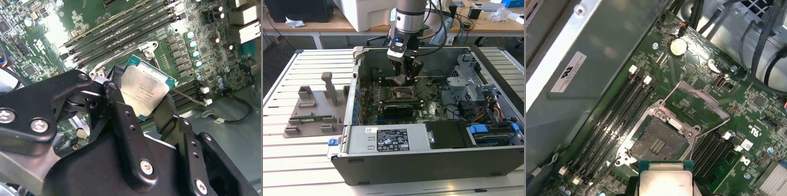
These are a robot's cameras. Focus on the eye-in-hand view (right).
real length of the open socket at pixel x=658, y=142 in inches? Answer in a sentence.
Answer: The actual length of the open socket at pixel x=658, y=142 is close to 5.1 in.
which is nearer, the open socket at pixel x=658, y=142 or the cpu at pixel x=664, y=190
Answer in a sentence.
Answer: Looking at the open socket at pixel x=658, y=142 and the cpu at pixel x=664, y=190, what sits nearer the lens is the cpu.
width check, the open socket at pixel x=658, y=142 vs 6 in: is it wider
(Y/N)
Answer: N
